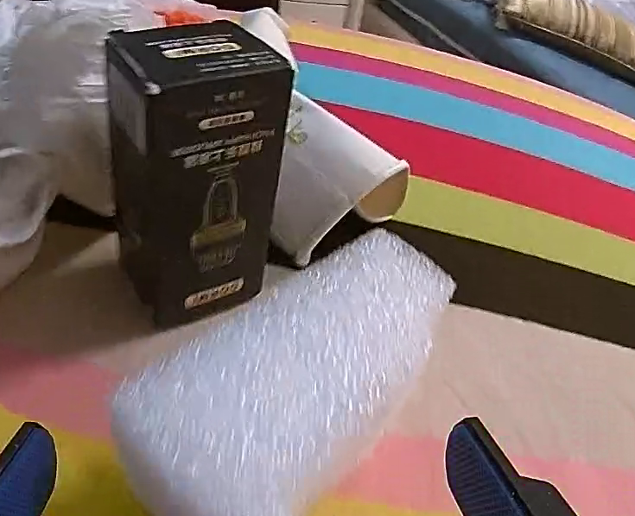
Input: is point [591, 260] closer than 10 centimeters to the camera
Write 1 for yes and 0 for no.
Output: 0
